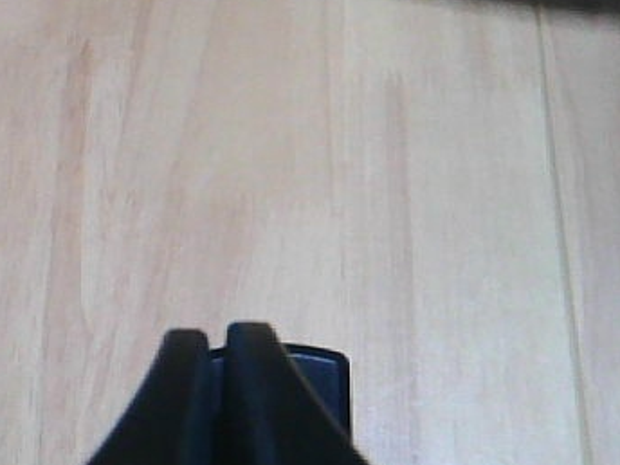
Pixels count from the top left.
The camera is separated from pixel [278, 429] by 9.0 centimetres.
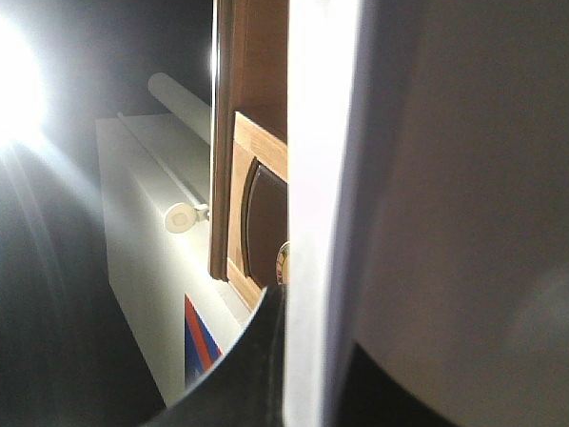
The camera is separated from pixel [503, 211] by 16.4 centimetres.
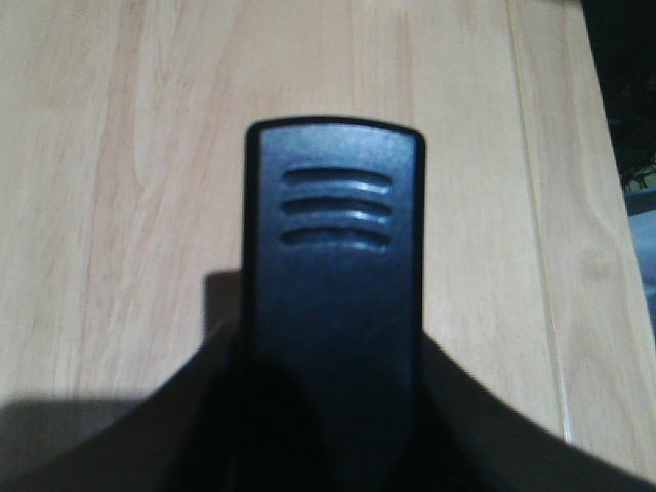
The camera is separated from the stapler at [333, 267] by 7.8 centimetres.
